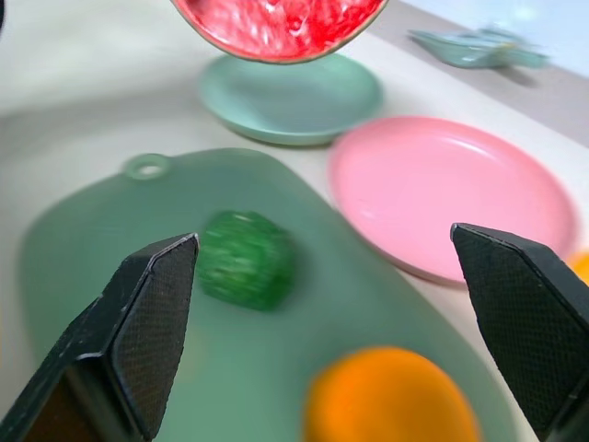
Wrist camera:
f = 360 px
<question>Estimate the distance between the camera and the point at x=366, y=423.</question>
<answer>13 cm</answer>
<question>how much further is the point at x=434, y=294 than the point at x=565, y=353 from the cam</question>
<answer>18 cm</answer>
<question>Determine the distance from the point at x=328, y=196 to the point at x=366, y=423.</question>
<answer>19 cm</answer>
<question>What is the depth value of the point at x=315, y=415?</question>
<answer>14 cm</answer>
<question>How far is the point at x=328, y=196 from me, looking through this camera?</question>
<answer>30 cm</answer>
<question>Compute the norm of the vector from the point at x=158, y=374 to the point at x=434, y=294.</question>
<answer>21 cm</answer>
